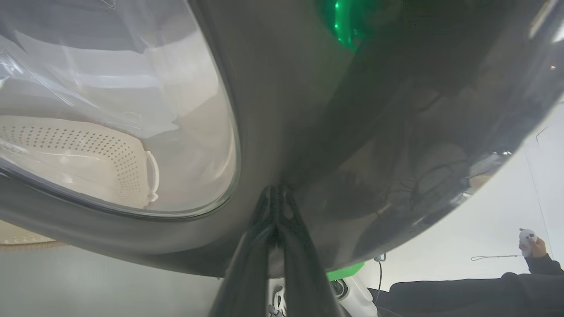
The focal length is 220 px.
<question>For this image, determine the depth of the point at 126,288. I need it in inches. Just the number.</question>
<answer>17.3</answer>
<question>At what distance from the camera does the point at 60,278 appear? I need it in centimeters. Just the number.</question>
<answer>38.2</answer>
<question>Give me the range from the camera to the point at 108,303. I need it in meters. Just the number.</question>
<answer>0.408</answer>
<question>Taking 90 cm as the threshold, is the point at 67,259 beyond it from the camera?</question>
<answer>nope</answer>
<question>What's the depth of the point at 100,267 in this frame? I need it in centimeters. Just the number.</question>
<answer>43.0</answer>
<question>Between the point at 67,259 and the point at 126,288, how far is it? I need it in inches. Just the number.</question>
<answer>5.1</answer>
